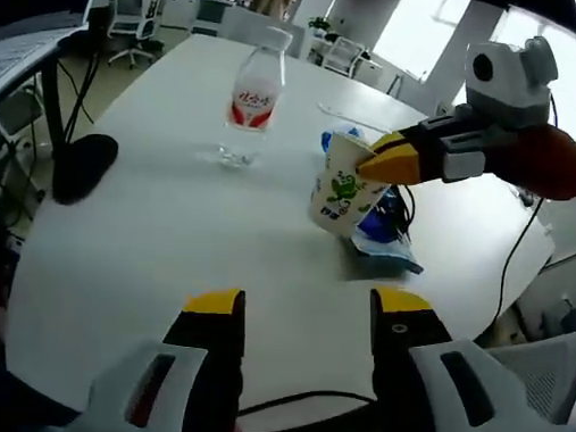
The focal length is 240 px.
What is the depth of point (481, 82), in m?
0.143
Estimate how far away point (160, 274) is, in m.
0.162
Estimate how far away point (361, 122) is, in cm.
64.4
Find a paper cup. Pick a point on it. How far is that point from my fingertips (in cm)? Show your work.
Where the fingertips would meet: pixel (303, 279), depth ≈ 12.4 cm
Paper cup: pixel (342, 197), depth ≈ 20.2 cm
Forward = object depth - fingertip depth = 20.2 - 12.4 = 7.8 cm
Right of the fingertips ≈ 3.1 cm
Down from the fingertips ≈ -4.2 cm
Total distance = √(forward² + right² + down²) = √(7.8² + 3.1² + (-4.2)²) = 9.4 cm
